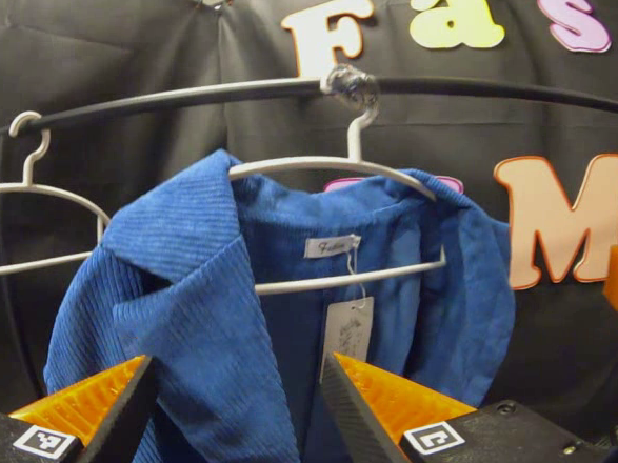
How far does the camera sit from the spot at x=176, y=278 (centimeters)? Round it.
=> 13 cm
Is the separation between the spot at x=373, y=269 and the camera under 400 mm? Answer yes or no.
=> Yes
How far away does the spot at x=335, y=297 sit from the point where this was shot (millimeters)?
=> 247 mm
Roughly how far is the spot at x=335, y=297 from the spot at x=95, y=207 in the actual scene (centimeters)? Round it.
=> 36 cm
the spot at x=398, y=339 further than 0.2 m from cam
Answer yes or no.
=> Yes
